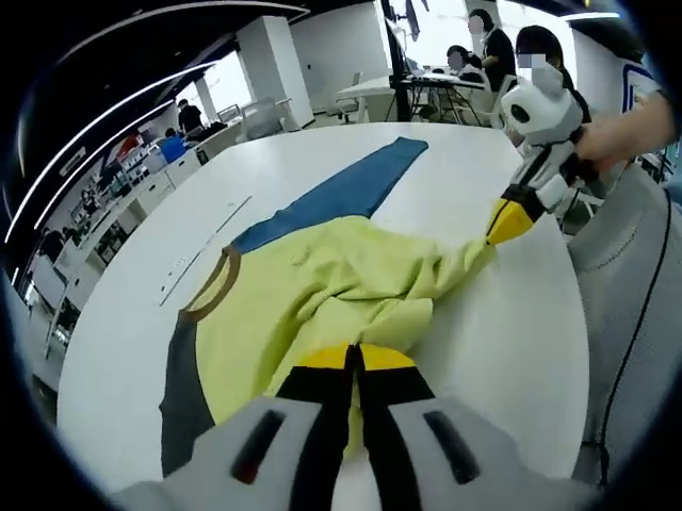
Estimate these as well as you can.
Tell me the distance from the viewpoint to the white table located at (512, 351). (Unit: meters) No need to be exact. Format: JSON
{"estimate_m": 0.14}

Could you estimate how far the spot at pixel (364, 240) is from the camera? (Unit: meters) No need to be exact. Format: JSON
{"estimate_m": 0.25}

